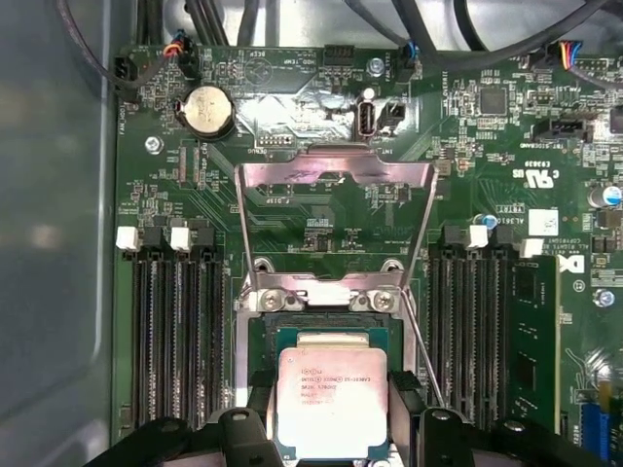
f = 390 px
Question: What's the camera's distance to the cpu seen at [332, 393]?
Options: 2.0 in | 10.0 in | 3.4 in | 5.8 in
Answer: 5.8 in

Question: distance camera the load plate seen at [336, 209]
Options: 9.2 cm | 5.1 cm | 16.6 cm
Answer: 16.6 cm

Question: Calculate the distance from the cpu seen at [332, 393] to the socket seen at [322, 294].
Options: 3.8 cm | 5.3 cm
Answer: 3.8 cm

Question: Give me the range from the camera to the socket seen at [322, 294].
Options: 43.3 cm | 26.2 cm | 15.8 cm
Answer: 15.8 cm

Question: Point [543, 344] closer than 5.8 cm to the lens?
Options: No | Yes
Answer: No

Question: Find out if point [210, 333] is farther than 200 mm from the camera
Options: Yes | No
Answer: No

